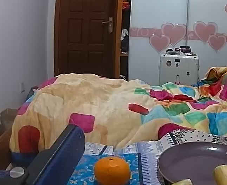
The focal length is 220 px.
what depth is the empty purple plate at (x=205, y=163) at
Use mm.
Approximately 413 millimeters.
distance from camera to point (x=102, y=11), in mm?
2697 millimeters, roughly.
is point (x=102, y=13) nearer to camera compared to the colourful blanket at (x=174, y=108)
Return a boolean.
false
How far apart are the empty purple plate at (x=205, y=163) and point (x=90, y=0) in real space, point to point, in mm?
It's about 2678 millimeters.
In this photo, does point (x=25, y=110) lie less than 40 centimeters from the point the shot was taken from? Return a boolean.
false
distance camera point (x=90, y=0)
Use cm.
I'd say 267.5 centimeters.
